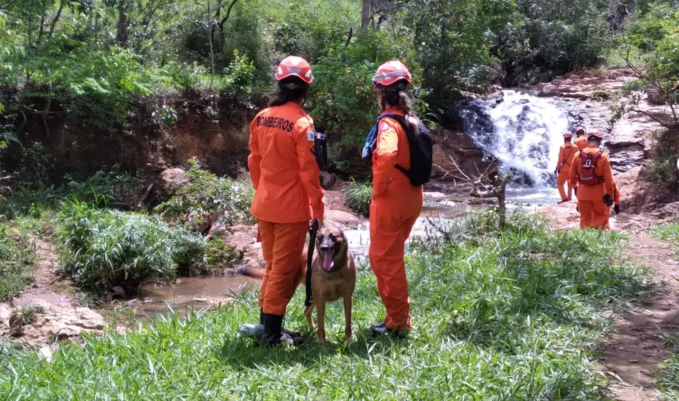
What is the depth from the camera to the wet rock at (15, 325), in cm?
595.3
